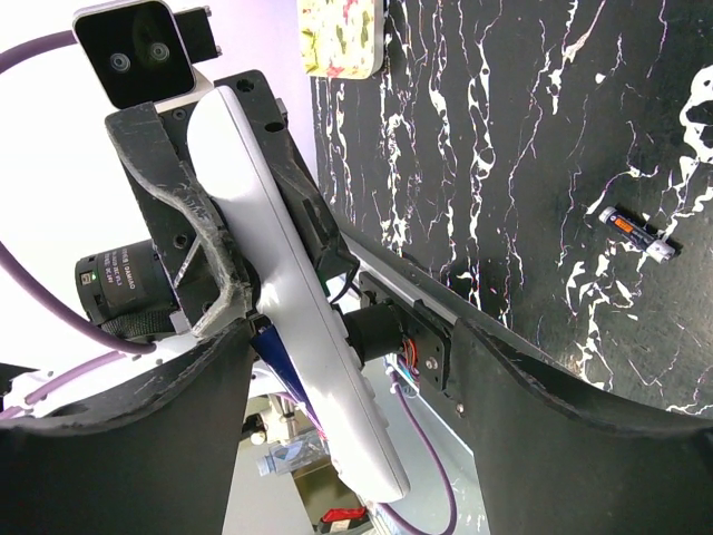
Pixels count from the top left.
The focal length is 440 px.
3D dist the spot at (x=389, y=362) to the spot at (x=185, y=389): 0.532 metres
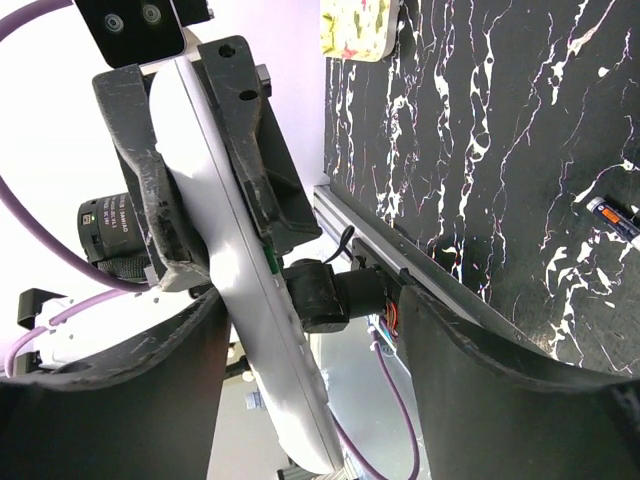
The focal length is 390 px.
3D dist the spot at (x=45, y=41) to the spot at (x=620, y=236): 0.687 metres
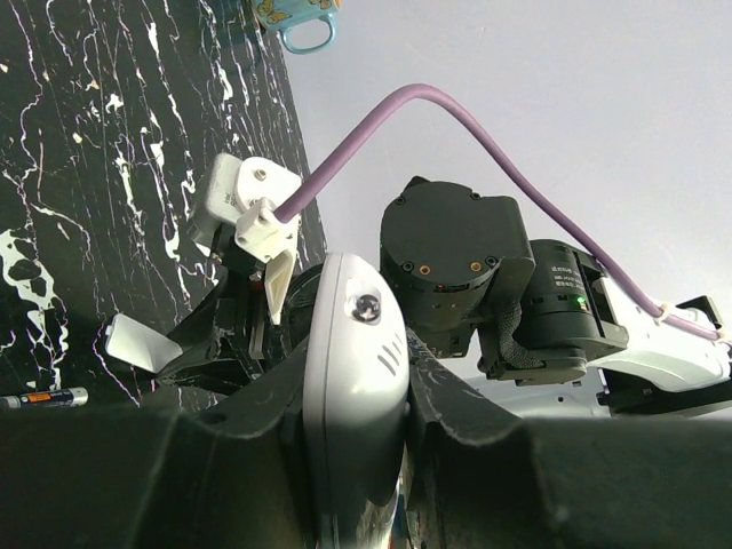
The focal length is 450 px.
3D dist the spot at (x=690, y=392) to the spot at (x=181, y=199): 0.466 metres
